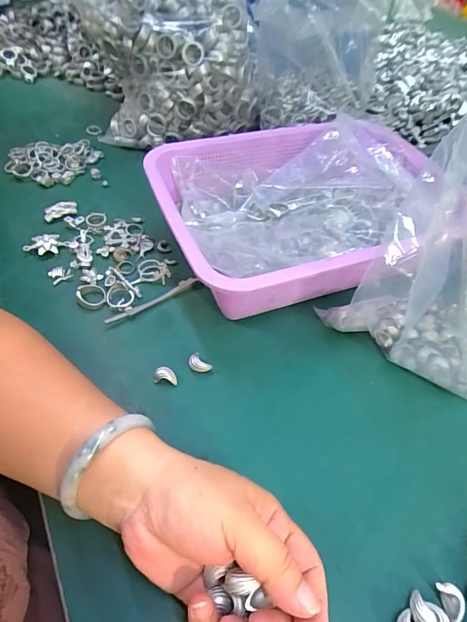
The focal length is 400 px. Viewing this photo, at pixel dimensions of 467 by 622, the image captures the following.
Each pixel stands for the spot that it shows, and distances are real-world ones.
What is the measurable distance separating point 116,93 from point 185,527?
66.6 centimetres

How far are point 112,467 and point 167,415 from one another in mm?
99

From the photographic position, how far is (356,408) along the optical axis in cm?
33.5

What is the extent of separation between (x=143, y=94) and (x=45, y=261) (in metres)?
0.259

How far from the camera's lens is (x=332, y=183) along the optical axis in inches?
17.33

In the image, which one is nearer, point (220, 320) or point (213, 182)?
point (220, 320)

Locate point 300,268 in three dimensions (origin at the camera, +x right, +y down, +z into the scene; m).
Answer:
(0.052, -0.034, 0.318)

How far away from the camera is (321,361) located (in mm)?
363

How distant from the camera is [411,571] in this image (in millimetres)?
262

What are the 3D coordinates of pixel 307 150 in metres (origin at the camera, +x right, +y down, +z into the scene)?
(0.086, -0.188, 0.472)

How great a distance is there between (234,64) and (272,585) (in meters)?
0.524

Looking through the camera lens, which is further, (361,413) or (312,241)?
(312,241)

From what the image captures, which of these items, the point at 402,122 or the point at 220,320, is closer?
the point at 220,320

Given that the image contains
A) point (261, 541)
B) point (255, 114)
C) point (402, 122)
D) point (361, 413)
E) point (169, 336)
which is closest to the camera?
point (261, 541)

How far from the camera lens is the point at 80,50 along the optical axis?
68.3cm

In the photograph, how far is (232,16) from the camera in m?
0.484

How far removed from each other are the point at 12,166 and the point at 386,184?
1.445 ft

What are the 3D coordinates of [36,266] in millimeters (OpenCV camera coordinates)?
(-201, -45, 407)

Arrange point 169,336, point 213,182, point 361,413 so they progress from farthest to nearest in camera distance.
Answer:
point 213,182 → point 169,336 → point 361,413

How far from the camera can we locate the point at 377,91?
28.90 inches

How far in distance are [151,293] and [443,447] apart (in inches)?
11.19

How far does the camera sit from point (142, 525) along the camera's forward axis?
0.694 ft

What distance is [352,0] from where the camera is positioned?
0.490m
